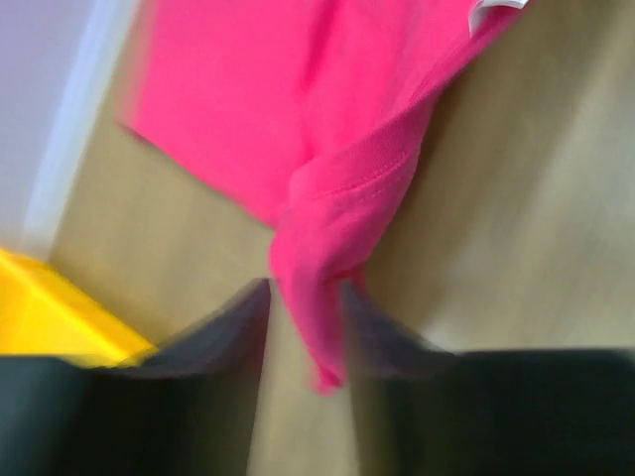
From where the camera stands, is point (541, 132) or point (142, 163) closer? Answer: point (541, 132)
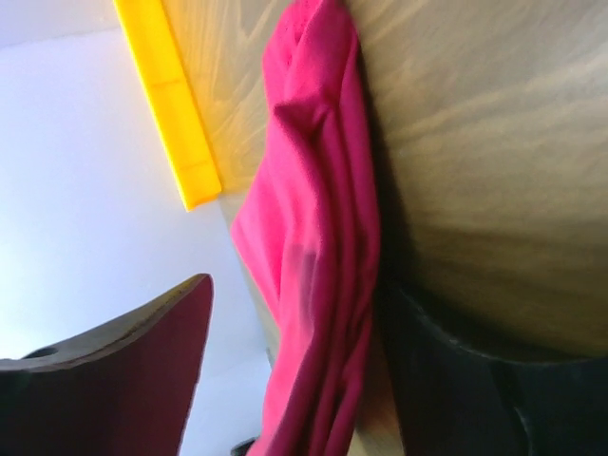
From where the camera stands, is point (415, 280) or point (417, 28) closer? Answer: point (417, 28)
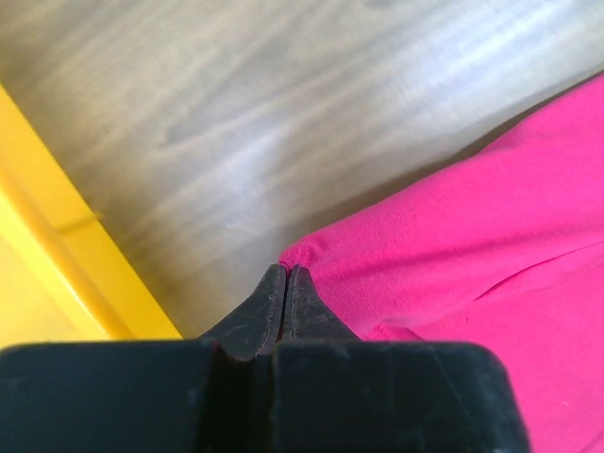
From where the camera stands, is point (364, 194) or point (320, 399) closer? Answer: point (320, 399)
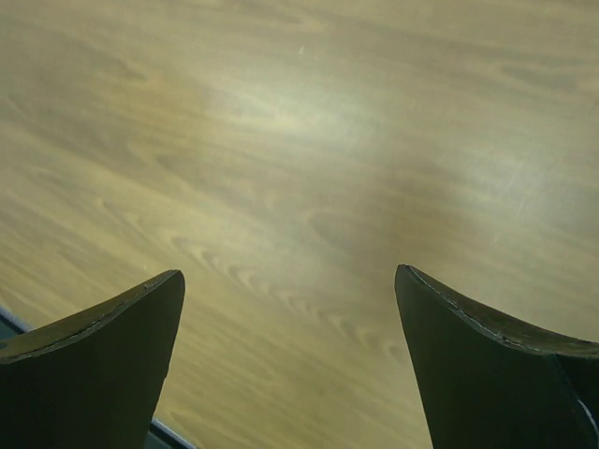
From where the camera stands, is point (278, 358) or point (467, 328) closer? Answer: point (467, 328)
